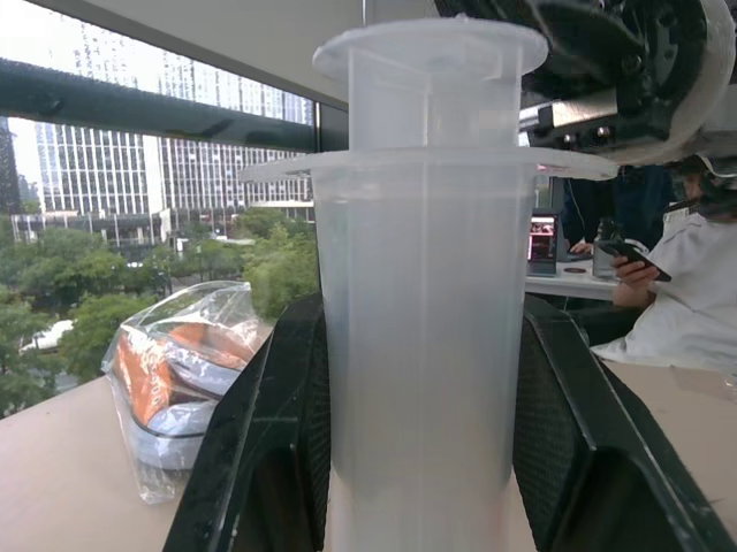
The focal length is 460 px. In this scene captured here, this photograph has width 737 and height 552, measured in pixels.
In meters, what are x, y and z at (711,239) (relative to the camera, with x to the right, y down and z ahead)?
(0.715, -0.074, 0.939)

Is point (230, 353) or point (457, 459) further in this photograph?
point (230, 353)

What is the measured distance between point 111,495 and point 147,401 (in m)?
0.08

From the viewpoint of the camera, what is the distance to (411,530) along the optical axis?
0.08 m

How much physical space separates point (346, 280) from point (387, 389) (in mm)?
19

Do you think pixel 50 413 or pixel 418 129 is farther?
pixel 50 413

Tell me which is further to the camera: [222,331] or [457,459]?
[222,331]

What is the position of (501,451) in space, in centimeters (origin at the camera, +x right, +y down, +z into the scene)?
(2.3, 3.1, 8.0)

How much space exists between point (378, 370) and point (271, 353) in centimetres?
1.8

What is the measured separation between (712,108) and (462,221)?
0.417 ft

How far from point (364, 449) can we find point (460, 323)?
2.9 centimetres

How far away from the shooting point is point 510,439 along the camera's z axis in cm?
8.1

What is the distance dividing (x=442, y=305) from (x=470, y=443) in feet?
0.08

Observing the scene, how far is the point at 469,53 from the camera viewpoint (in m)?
0.07

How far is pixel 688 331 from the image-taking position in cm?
94.0

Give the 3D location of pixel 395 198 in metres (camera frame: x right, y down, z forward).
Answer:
(0.004, -0.011, 0.068)

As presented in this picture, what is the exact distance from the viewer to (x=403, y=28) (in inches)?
2.68

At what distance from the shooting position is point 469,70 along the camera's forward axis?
69mm

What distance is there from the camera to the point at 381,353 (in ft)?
0.24

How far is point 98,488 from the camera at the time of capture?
0.35 meters

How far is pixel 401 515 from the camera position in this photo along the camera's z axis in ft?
0.27
